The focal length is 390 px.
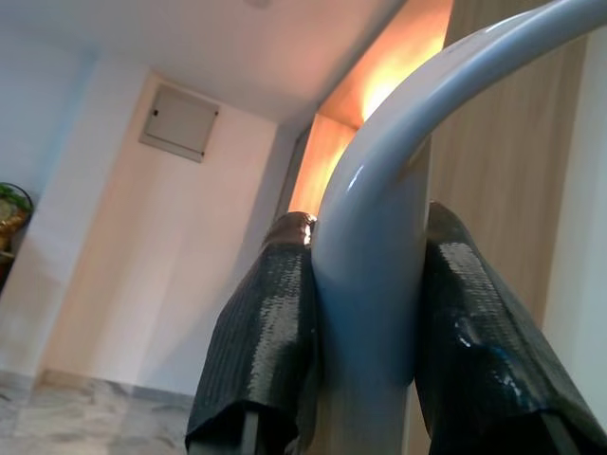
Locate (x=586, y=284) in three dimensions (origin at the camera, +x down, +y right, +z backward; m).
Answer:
(0.141, 0.623, -0.840)

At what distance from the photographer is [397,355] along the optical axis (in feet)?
0.23

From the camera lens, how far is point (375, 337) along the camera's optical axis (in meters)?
0.07

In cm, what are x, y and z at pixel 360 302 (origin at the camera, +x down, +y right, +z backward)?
(1.4, 1.0, -6.7)

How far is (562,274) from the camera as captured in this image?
35.14 inches

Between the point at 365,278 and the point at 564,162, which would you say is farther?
the point at 564,162

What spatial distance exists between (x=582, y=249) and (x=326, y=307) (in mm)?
1012

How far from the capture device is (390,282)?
2.59 inches

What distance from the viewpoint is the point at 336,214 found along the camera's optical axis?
6.5 cm

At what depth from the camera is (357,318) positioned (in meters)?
0.07

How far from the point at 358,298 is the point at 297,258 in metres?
0.01

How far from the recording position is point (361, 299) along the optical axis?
6.7 cm

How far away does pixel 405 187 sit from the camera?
0.06 m

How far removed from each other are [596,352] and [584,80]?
0.64 meters

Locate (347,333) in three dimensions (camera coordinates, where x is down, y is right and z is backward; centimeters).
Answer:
(2.0, 0.8, -6.9)

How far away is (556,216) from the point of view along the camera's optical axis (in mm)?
934

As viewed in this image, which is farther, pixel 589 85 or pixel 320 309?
pixel 589 85

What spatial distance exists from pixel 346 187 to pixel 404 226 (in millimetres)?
12
